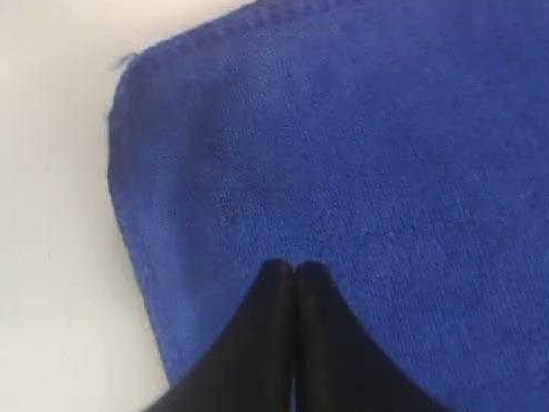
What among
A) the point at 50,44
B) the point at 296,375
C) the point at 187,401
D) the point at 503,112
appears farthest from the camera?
the point at 50,44

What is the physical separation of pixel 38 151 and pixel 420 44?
123 mm

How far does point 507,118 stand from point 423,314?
56 millimetres

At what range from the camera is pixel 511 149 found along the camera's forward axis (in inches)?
5.50

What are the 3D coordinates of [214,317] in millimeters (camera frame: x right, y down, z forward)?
(-17, 32, 165)

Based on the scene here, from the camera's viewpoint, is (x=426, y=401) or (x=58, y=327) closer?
(x=426, y=401)

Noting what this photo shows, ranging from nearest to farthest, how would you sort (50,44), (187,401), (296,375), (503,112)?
1. (187,401)
2. (296,375)
3. (503,112)
4. (50,44)

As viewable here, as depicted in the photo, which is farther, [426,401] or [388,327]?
[388,327]

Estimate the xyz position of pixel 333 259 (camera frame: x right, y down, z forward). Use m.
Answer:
(0.016, 0.015, 0.153)

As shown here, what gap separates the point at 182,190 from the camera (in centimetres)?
16.5

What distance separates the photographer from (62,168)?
178mm

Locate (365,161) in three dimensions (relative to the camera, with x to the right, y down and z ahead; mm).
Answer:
(25, -12, 149)

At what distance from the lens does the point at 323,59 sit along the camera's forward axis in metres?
0.15

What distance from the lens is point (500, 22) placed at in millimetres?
137

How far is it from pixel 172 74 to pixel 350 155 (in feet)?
0.19

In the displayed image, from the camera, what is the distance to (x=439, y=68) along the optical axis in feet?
0.47

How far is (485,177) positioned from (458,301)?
0.108 ft

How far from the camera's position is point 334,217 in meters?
0.15

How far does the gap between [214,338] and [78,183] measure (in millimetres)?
64

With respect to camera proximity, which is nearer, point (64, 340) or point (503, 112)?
point (503, 112)

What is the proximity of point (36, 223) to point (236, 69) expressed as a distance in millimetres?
83

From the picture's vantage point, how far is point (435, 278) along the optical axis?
14.7 centimetres

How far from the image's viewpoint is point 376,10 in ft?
0.47
